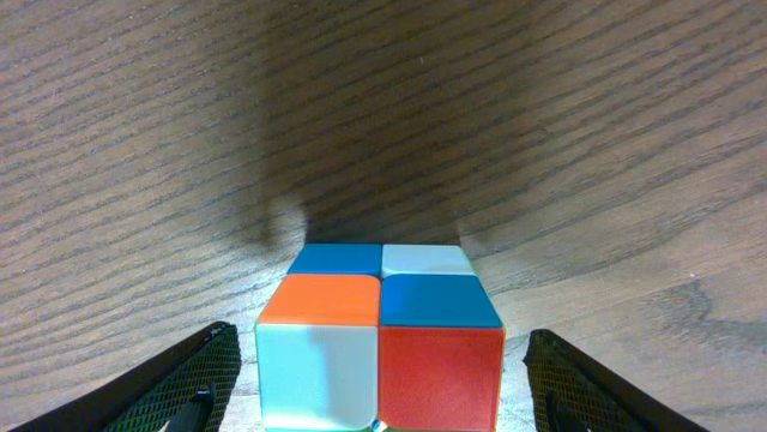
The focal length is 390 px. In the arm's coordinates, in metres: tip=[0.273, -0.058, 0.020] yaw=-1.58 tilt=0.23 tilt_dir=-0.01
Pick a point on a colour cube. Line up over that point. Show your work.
Colour cube: pixel (379, 328)
Spot straight below the gripper: (379, 357)
Error right in the image ~ 0.000 m
Error up in the image ~ 0.017 m
Image right, in the arm's axes = (cos(yaw), sin(yaw)) = (cos(-1.58), sin(-1.58)) = (-0.009, -1.000)
Image up, in the arm's axes = (-sin(yaw), cos(yaw)) = (1.000, -0.009)
Move = error right * image right + error up * image up = 0.000 * (-0.009, -1.000) + 0.017 * (1.000, -0.009) = (0.017, 0.000) m
Target = tip + move = (0.273, -0.058) + (0.017, 0.000) = (0.290, -0.058) m
Distance to move = sqrt(0.017**2 + 0.000**2) = 0.017 m
Lined up before the move (within 0.02 m)? 0.017 < 0.02, so yes
